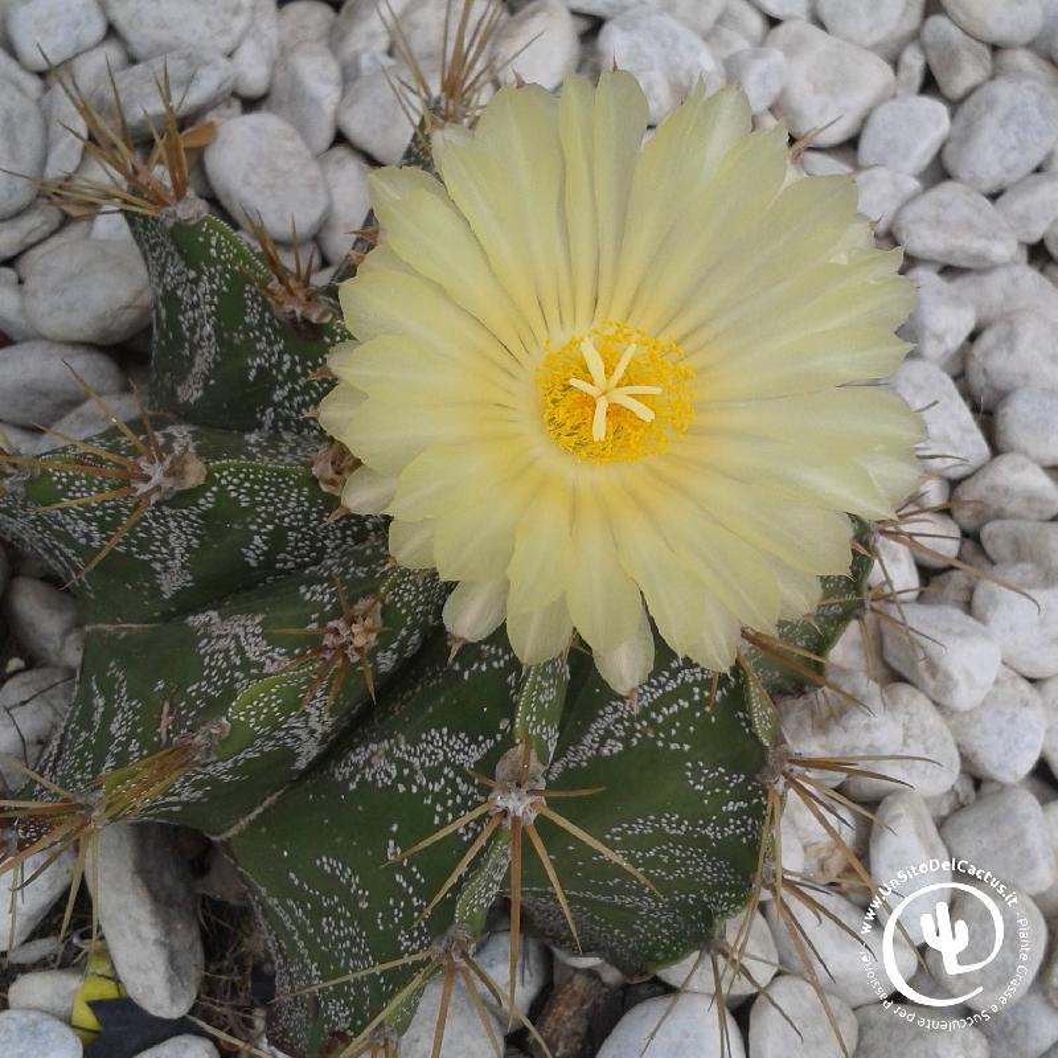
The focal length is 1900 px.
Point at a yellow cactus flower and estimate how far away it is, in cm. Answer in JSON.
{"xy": [622, 373], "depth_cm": 24.7}
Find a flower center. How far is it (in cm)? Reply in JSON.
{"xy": [615, 394], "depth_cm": 24.4}
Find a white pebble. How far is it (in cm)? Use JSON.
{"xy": [906, 847], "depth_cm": 33.4}
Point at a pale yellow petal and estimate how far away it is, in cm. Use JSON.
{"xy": [579, 196], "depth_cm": 24.3}
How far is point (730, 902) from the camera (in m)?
0.268
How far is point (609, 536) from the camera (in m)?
0.241
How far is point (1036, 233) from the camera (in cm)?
38.9
